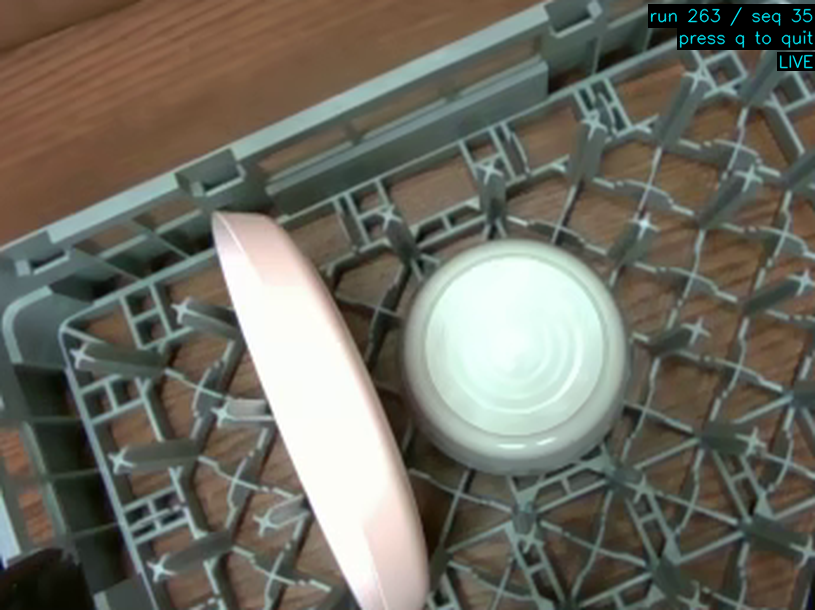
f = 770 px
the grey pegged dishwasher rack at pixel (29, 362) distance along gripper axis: 285 millimetres
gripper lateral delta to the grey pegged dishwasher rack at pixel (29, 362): 225 millimetres left
